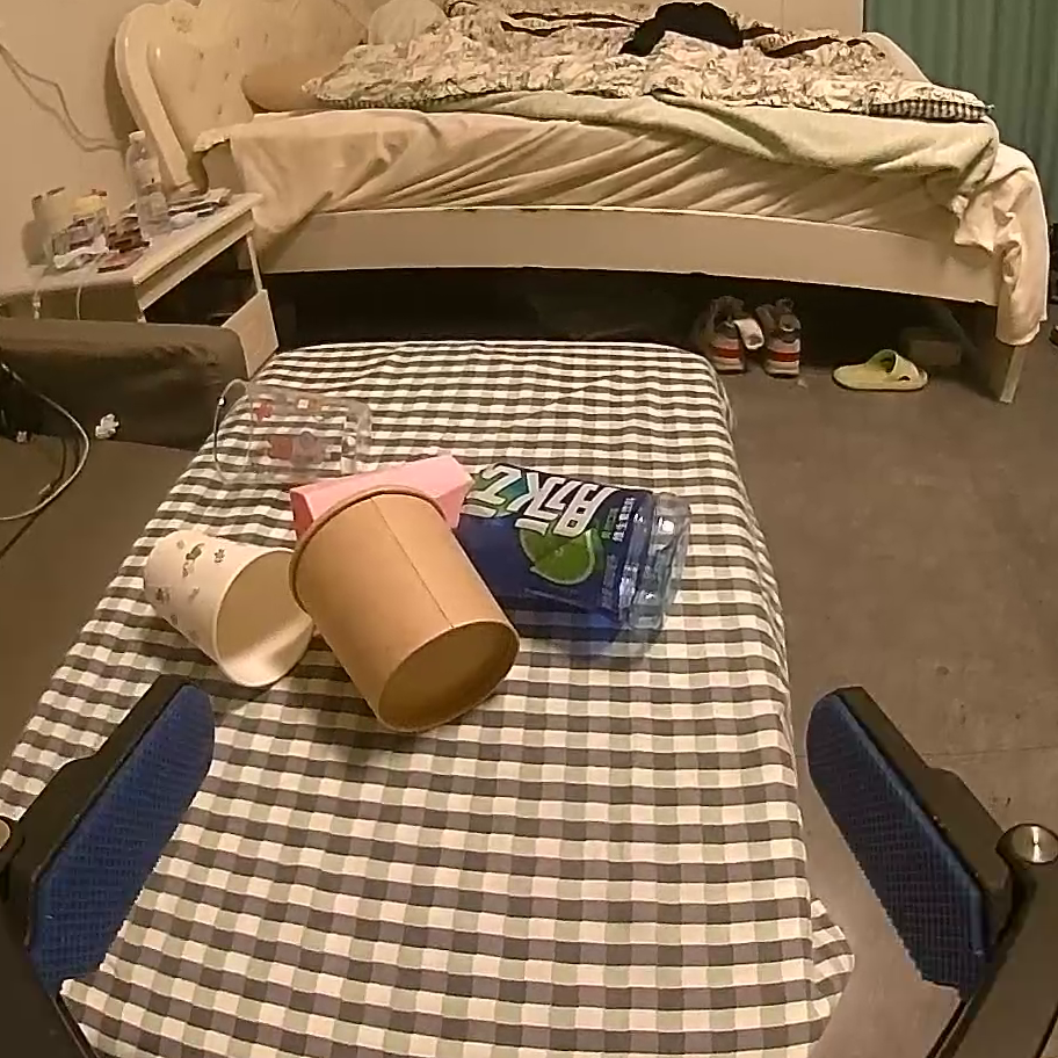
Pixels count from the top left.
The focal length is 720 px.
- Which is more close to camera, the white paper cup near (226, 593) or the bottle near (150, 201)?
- the white paper cup
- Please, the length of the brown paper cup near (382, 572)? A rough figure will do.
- about 0.12 meters
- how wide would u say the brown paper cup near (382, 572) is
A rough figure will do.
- about 0.08 meters
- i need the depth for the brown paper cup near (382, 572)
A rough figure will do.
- about 0.31 meters
